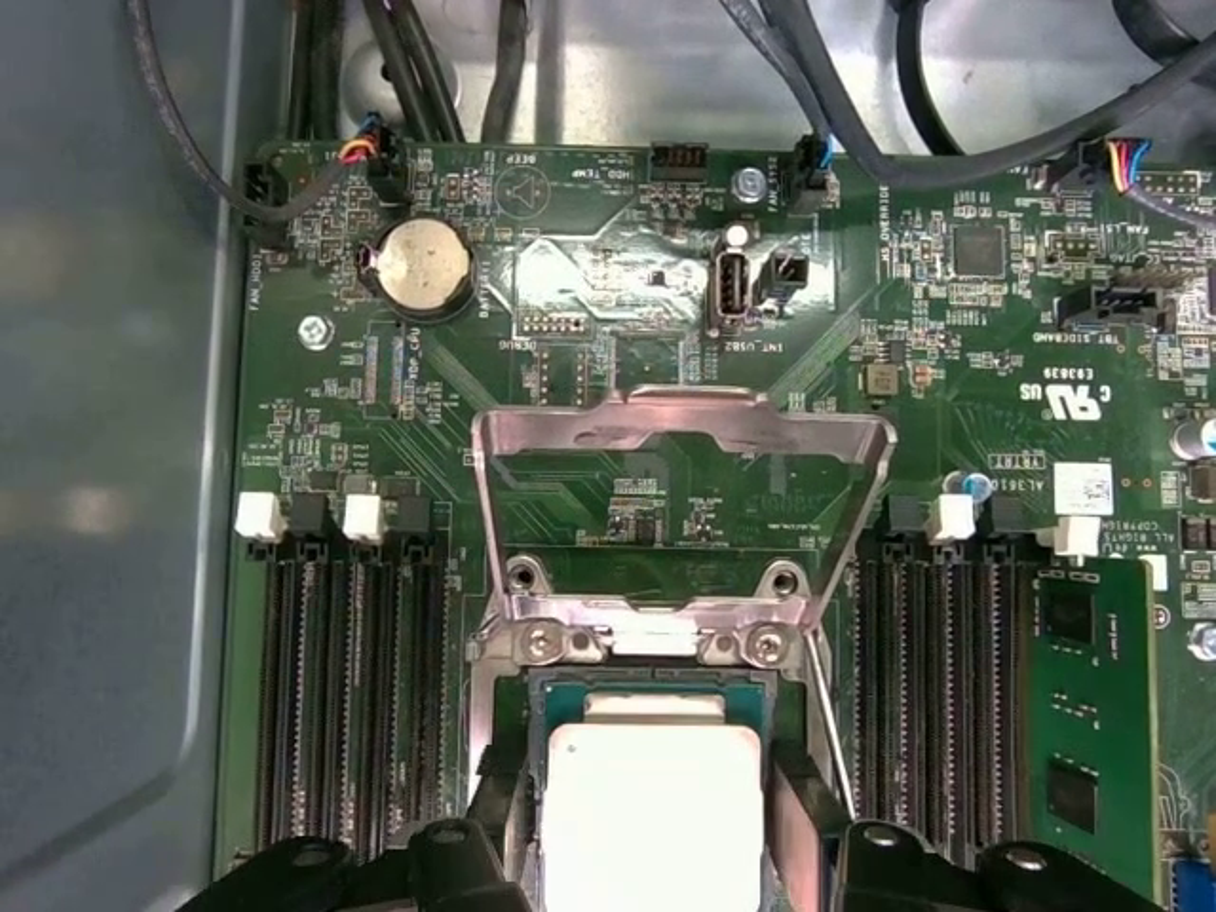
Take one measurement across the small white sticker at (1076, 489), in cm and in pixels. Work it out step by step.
Real size: about 1.3 cm
Edge pixels: (1055, 489), (1112, 489)
Apparent size = 1112 - 1055 = 57 px
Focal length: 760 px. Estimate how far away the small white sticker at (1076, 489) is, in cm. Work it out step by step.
Distance = focal length * real size / apparent size = 760 * 1.3 / 57 = 17.3 cm
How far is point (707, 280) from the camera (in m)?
0.167
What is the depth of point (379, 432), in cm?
16.3
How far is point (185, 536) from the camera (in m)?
0.147
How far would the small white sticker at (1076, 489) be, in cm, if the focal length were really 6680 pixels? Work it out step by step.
Distance = focal length * real size / apparent size = 6680 * 1.3 / 57 = 152.4 cm
